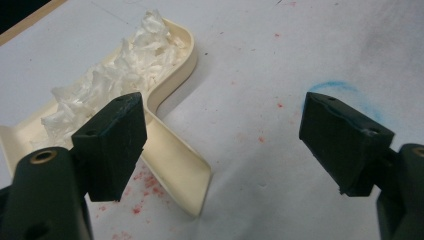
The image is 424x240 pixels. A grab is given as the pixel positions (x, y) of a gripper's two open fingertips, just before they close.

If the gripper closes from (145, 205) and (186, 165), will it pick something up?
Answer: Yes

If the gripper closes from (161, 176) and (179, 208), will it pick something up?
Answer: No

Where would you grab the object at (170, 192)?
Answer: [[149, 195], [180, 168]]

